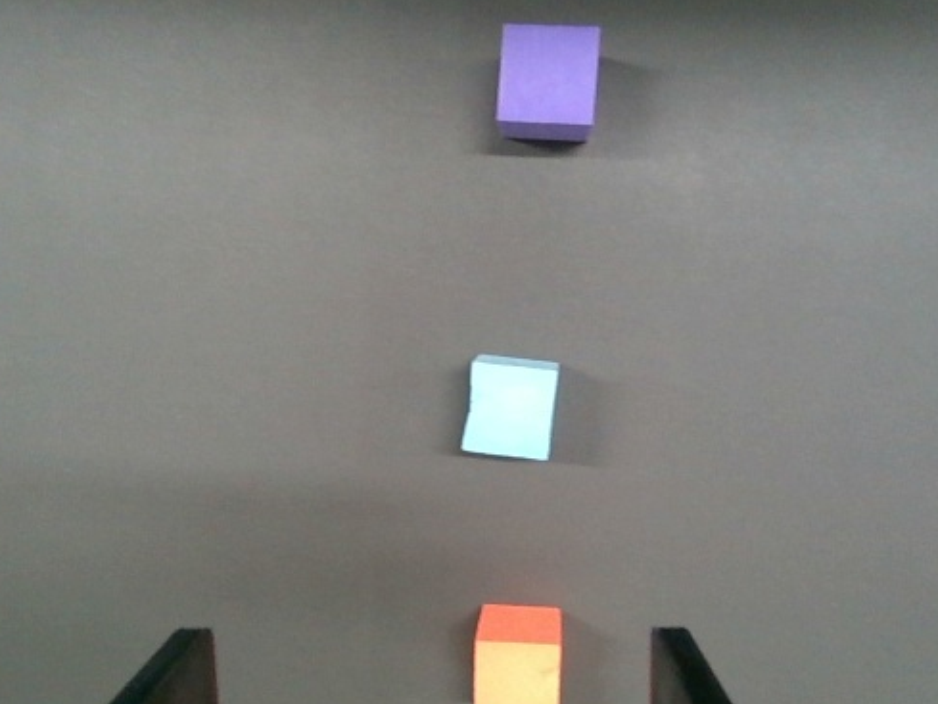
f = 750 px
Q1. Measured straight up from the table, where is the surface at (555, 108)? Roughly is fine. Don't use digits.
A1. Six centimetres

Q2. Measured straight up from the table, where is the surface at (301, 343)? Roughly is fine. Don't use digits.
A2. Zero centimetres

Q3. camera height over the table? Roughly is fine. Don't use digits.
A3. Fifty-five centimetres

